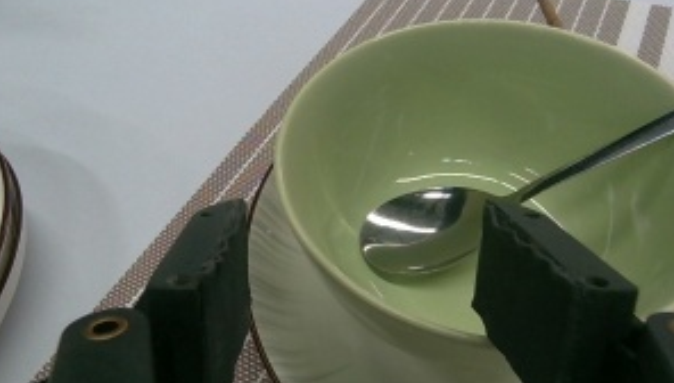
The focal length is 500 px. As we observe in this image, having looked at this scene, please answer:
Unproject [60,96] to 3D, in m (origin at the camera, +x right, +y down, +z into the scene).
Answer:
(-0.162, -0.055, 0.284)

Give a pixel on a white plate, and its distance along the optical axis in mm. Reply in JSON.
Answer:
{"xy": [351, 381], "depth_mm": 159}

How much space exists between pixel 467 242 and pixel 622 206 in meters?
0.050

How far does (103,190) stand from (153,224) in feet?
0.122

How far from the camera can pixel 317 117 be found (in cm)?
16.5

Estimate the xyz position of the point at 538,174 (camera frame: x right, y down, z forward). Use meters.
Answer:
(0.076, -0.006, 0.191)

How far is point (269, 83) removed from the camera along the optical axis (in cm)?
28.0

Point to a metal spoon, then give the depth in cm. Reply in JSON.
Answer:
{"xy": [420, 233], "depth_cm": 17.7}

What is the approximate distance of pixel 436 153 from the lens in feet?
0.656

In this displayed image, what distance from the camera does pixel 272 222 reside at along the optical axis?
180 millimetres

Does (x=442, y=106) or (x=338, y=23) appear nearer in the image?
(x=442, y=106)

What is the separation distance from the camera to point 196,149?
24.9cm

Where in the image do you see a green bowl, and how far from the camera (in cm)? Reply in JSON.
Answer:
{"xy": [474, 131], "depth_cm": 19.5}

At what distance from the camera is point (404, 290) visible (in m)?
0.175

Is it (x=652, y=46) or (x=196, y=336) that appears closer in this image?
(x=196, y=336)

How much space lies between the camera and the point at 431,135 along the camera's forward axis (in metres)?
0.197

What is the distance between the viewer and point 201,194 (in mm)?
229

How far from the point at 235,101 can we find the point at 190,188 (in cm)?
6.3

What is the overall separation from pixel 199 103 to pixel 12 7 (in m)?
0.200

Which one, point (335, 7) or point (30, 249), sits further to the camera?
point (335, 7)
